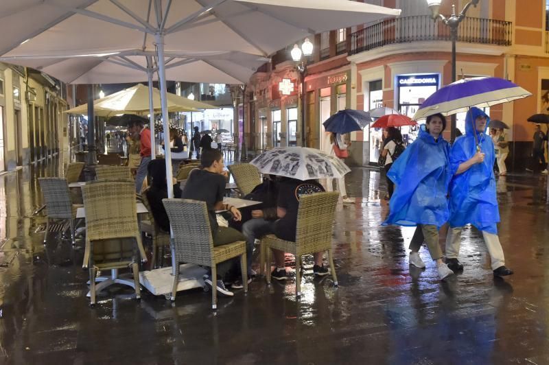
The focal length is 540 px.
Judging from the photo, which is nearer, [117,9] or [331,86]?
[117,9]

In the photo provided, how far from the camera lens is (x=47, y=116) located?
118 feet

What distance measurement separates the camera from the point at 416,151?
562 cm

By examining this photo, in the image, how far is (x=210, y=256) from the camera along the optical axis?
4.66 metres

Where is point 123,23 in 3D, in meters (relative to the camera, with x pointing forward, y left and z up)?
(4.96, 1.39, 1.47)

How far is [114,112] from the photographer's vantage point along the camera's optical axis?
43.0ft

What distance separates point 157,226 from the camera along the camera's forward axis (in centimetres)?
562

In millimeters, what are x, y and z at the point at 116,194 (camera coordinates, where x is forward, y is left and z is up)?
(5141, 1514, -115)

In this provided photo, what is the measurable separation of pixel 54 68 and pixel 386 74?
15500 mm

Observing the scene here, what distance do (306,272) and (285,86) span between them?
77.3 ft

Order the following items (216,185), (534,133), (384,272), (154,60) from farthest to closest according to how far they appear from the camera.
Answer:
(534,133) > (154,60) > (384,272) > (216,185)

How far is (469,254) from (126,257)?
167 inches

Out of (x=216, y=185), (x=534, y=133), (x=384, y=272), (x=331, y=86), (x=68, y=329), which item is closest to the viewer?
(x=68, y=329)

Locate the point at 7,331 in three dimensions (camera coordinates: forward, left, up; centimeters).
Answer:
(418, 207, -116)

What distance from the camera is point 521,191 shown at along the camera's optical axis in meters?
13.7

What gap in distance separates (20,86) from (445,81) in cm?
1854

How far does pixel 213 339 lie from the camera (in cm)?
402

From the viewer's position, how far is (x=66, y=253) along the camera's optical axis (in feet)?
22.4

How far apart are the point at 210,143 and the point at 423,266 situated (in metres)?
15.4

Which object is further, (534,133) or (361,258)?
(534,133)

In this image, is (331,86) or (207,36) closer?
(207,36)

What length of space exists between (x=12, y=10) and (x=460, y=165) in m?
4.56

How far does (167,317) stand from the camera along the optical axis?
449 cm
